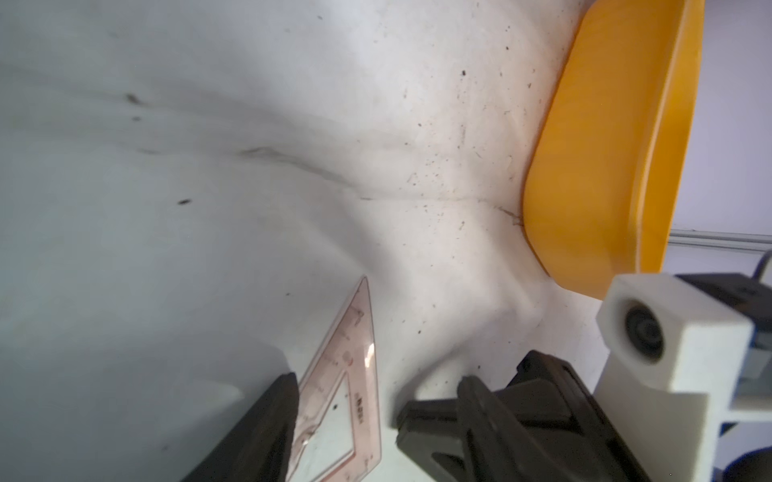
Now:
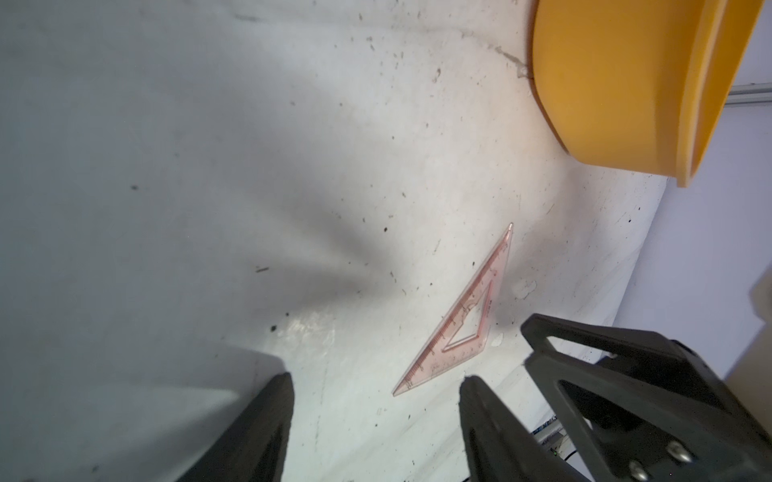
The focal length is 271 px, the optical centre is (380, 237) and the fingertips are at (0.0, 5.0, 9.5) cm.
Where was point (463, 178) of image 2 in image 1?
[474, 295]
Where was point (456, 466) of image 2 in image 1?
out of view
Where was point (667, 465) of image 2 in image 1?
out of view
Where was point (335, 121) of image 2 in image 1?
[400, 255]
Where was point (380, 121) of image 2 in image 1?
[425, 255]
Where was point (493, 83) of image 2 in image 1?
[497, 229]
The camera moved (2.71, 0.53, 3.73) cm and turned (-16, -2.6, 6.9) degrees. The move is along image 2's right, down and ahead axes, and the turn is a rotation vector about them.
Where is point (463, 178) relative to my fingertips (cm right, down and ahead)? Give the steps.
In image 1: (474, 295)
Lens distortion: small, but non-square pixels can throw off triangulation
Estimated depth: about 13.1 cm
Right of the camera: about 4.0 cm
Down from the camera: about -2.7 cm
Offset = (right, down, depth) - fingertips = (4.0, -2.7, 13.1) - (0.0, 5.0, 9.5) = (4.0, -7.7, 3.6) cm
Would closing now pinch that exact spot? no
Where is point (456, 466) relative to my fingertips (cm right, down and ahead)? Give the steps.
In image 1: out of view, so can't triangulate
Estimated depth: about 21.9 cm
Right of the camera: about 6.2 cm
Down from the camera: about 17.4 cm
Offset = (right, down, depth) - fingertips = (6.2, 17.4, 21.9) - (0.0, 5.0, 9.5) = (6.2, 12.4, 12.4) cm
Would closing now pinch that exact spot? no
